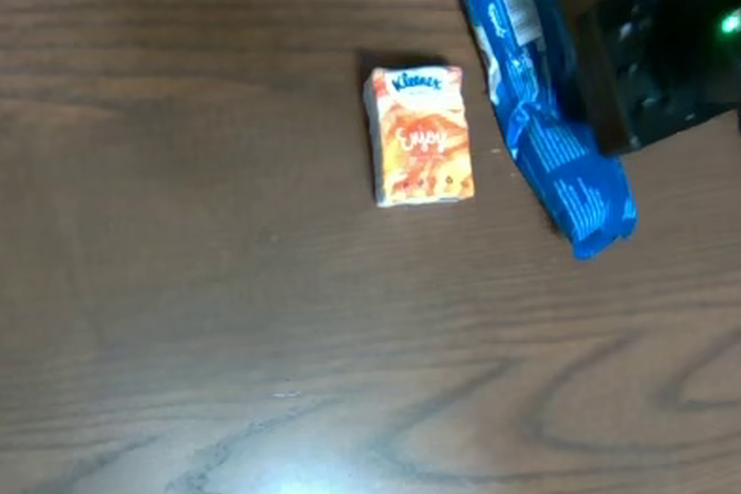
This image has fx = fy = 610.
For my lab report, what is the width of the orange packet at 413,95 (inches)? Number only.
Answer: 2.1
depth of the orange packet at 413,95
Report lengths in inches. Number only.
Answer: 13.3
